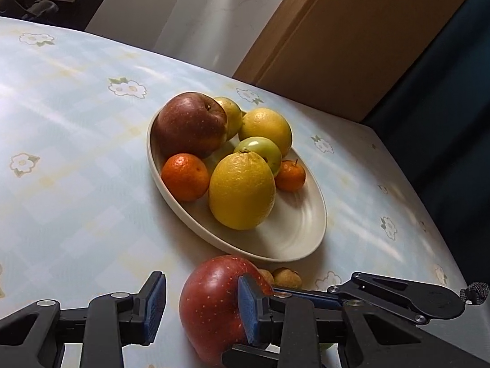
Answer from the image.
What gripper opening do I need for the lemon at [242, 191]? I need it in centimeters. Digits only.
5.2
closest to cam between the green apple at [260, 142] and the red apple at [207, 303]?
red apple
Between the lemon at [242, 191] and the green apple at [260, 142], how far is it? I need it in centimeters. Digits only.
7.6
